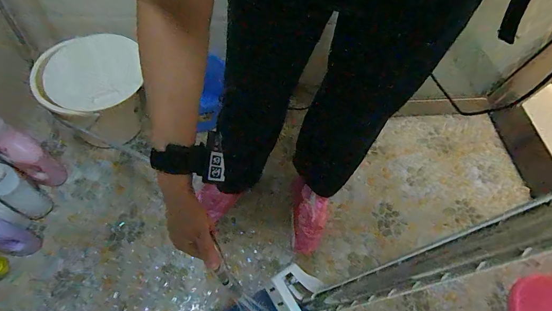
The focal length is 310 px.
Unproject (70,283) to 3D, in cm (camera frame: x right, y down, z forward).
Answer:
(-58.7, 36.4, 84.1)

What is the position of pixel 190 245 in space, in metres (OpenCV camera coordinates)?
(-0.277, 0.289, 0.975)

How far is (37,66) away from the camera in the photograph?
859mm

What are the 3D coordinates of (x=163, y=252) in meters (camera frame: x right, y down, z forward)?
(-0.358, 0.308, 0.953)

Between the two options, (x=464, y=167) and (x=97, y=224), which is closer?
(x=97, y=224)

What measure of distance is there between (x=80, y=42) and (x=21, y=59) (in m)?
0.18

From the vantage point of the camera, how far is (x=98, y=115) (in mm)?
881

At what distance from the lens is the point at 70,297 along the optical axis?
827mm

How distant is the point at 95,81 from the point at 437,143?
1.26 m

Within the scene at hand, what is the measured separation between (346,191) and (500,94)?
0.70 metres

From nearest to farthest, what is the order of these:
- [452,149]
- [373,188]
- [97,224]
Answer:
[97,224] < [373,188] < [452,149]

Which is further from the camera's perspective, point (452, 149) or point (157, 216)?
point (452, 149)

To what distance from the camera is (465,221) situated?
3.676 feet

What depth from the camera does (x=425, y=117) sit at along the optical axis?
1.34 metres

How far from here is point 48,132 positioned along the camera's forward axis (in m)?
0.96

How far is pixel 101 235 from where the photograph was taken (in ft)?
3.17

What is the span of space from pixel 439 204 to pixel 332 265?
18.75 inches

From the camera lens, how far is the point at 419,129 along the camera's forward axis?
132.0cm

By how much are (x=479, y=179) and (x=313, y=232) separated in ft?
2.32

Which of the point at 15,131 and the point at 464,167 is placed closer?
the point at 15,131

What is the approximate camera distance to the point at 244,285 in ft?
3.15

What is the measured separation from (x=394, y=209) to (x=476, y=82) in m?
0.60

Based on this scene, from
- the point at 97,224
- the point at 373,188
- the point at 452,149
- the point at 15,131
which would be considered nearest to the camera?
the point at 15,131
